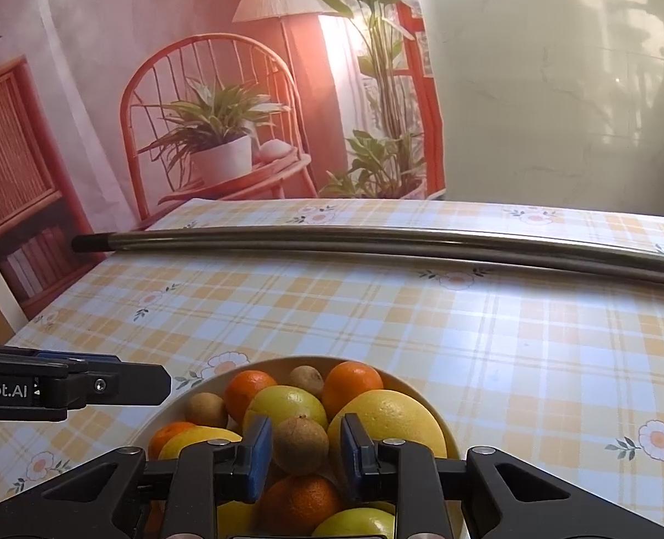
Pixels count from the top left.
Q: How far into the scene is pixel (497,427), counting from the camera?
A: around 21.4 cm
Q: How far into the scene is pixel (592,443), counting from the camera?
A: around 18.6 cm
Q: How far into the scene is pixel (610,243), counting from the camera?
A: around 36.1 cm
Q: How far into the scene is pixel (185,141), counting from the camera?
A: around 78.4 cm
Q: How far into the scene is pixel (4,82), counting from the camera?
A: around 50.8 cm
Q: How far into the scene is pixel (535,200), counting from the camera?
A: around 132.2 cm
Q: I'm wondering how far pixel (4,82) is from pixel (497,427).
A: around 86.2 cm
